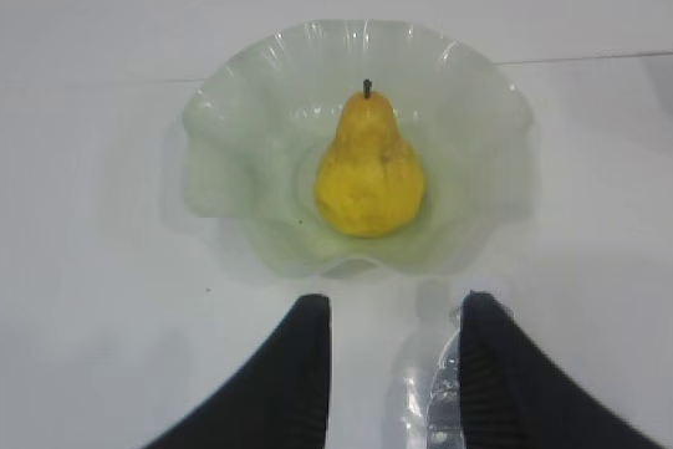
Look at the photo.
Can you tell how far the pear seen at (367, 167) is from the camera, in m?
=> About 0.34 m.
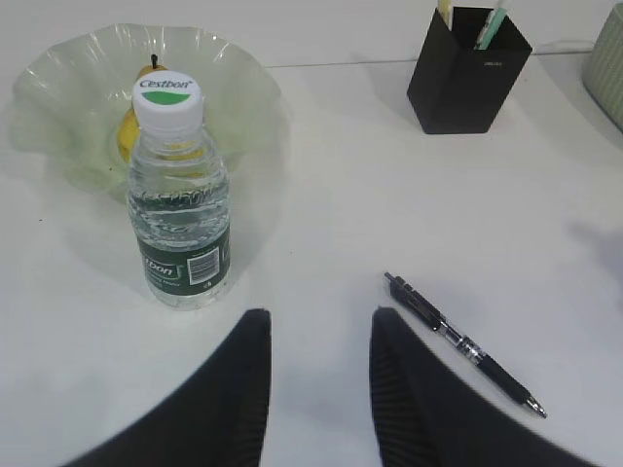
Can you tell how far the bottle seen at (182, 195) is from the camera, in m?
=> About 0.26 m.
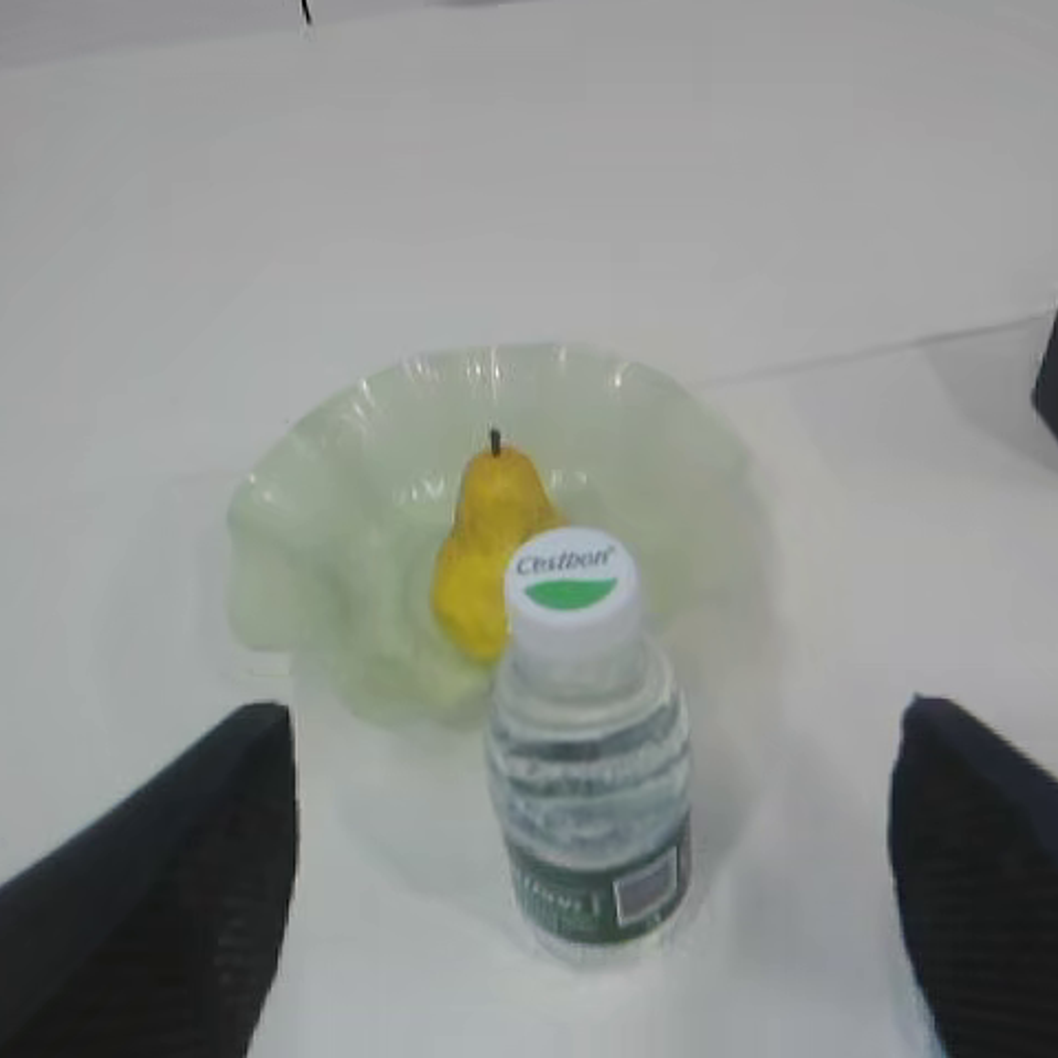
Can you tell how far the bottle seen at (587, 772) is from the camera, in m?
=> About 0.28 m.
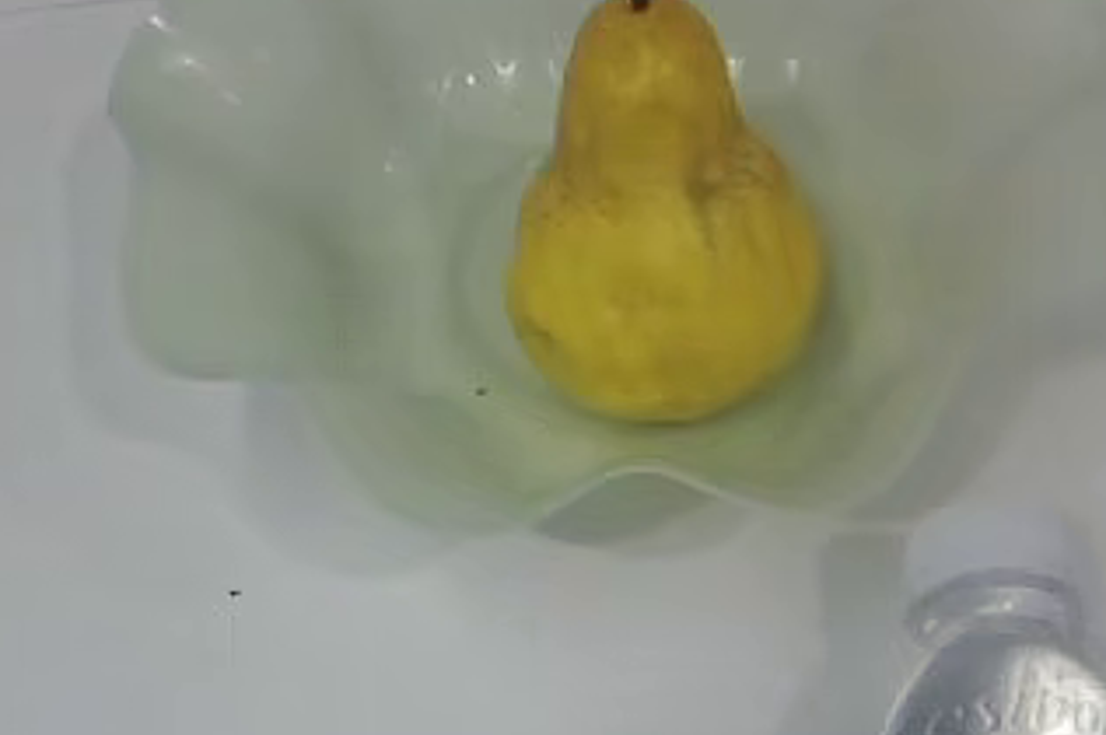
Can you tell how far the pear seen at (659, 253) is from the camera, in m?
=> About 0.34 m.
